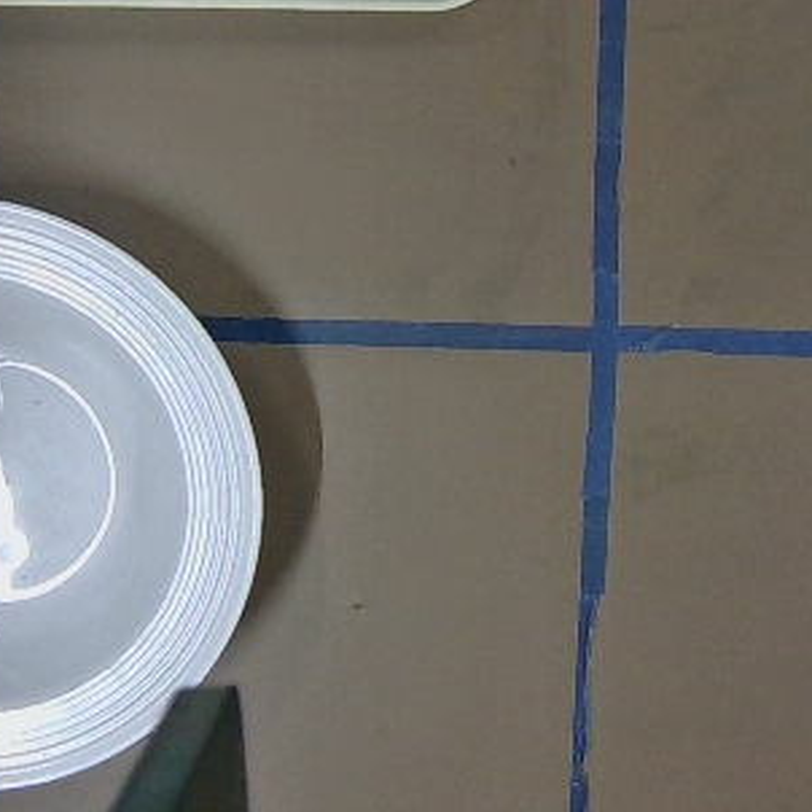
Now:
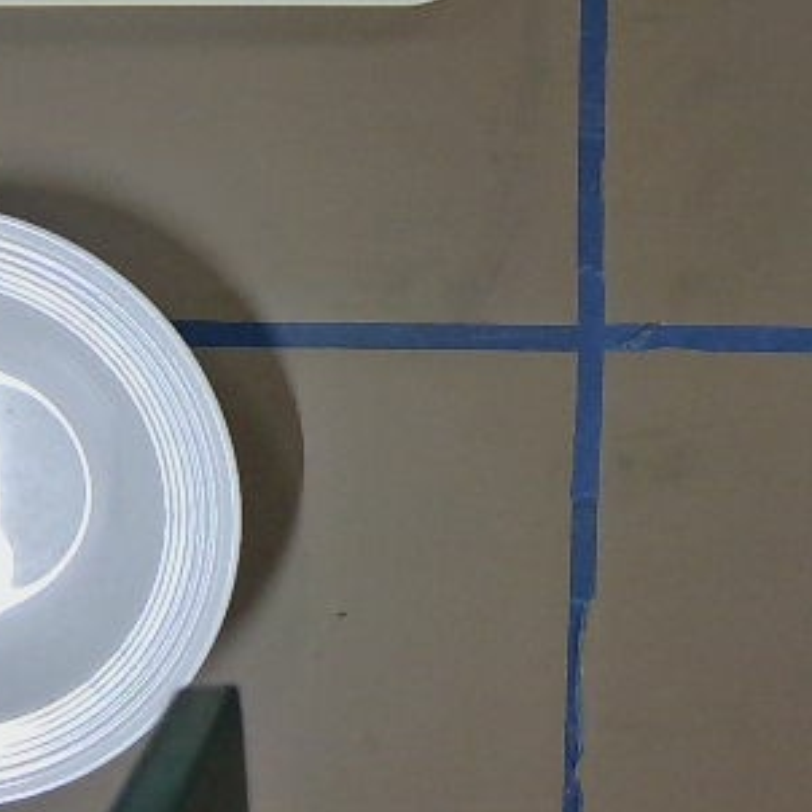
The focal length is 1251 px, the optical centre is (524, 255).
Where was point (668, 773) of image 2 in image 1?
[673, 766]
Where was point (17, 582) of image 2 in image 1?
[41, 568]
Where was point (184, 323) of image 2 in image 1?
[208, 319]
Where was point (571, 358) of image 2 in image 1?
[585, 359]
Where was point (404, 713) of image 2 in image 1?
[416, 704]
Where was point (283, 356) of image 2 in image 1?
[305, 353]
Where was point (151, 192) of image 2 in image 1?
[178, 189]
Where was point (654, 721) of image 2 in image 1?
[661, 716]
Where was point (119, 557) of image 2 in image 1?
[141, 547]
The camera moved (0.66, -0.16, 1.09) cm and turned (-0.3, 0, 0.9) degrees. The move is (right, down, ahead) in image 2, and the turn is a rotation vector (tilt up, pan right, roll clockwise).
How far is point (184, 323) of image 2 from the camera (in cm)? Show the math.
Same point in image 1: (208, 319)
Lens distortion: small
With the camera's turn undone = (208, 319) rotated by (0.3, 0, -0.9) degrees = (209, 317)
Shift in x = 209 − 184 = 25 px
Pixels from centre = 209 − 524 = -315 px
Depth = (focal length × move right − pixels from centre × move ahead) / shift = (1251 × 0.66 − (-315) × 1.09) / 25 = (825.66 − (-343.35)) / 25 = 1169.01 / 25 = 46.8 cm
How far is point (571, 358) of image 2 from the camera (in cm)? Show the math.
Same point in image 1: (585, 359)
Lens distortion: small
With the camera's turn undone = (585, 359) rotated by (0.3, 0, -0.9) degrees = (587, 351)
Shift in x = 587 − 571 = 16 px
Pixels from centre = 587 − 524 = 63 px
Depth = (focal length × move right − pixels from centre × move ahead) / shift = (1251 × 0.66 − 63 × 1.09) / 16 = (825.66 − 68.67) / 16 = 756.99 / 16 = 47.3 cm
